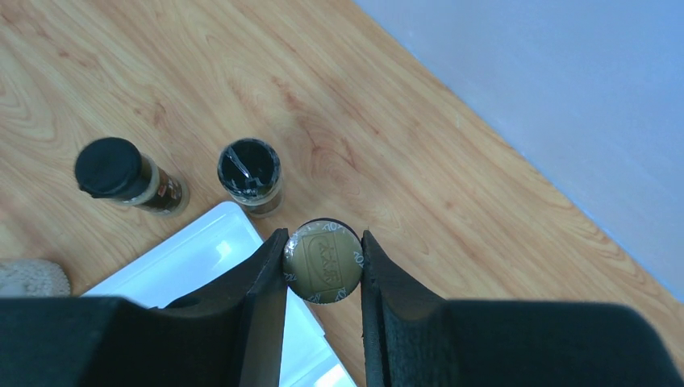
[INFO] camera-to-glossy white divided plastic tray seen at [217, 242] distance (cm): 31.6
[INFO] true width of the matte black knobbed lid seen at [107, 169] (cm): 4.0
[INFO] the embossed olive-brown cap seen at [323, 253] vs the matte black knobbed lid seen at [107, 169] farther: matte black knobbed lid
